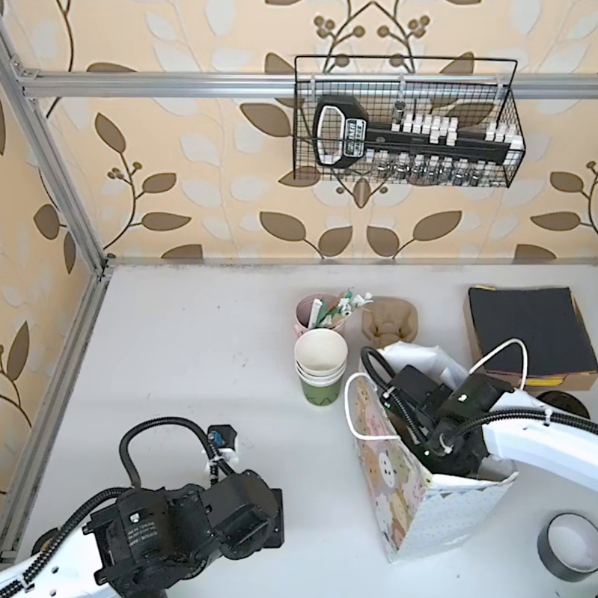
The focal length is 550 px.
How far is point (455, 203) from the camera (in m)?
1.14
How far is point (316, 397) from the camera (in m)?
0.97
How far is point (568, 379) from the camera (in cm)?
98.2
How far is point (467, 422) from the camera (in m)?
0.58
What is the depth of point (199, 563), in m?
0.55
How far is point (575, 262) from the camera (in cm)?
124.3
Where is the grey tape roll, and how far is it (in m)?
(547, 559), 0.808 m
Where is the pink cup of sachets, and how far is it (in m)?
(313, 310), 0.900 m
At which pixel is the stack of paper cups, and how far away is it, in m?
(319, 358), 0.967 m
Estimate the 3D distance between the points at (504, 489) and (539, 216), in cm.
69.2
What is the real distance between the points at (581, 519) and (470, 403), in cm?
38.1
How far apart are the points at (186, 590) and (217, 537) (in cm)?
36.4
